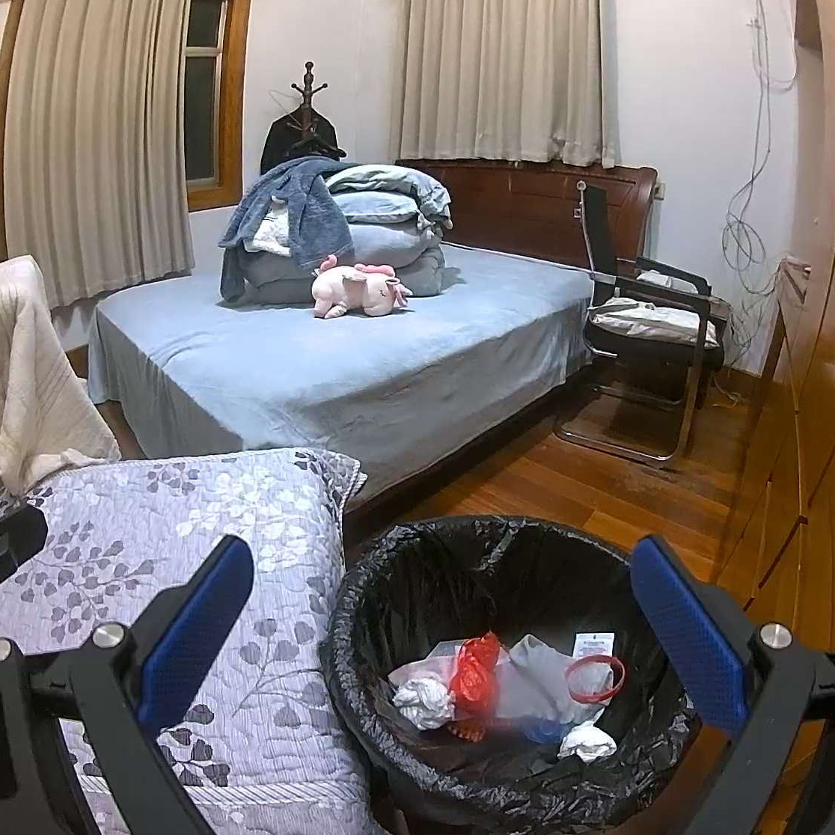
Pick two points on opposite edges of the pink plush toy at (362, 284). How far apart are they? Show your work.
True size ~ 28.0 cm
Edge pixels: (312, 287), (401, 283)
Size in the image = sqrt((401 - 312)**2 + (287 - 283)**2) = 89 px
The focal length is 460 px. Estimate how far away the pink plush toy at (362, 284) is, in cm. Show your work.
Depth = focal length * true size / size in the image = 460 * 28.0 / 89 = 144.7 cm
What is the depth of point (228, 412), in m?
0.858
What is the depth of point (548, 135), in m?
2.115
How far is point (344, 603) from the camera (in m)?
0.374
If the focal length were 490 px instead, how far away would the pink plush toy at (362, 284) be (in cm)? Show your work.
Depth = focal length * true size / size in the image = 490 * 28.0 / 89 = 154.2 cm
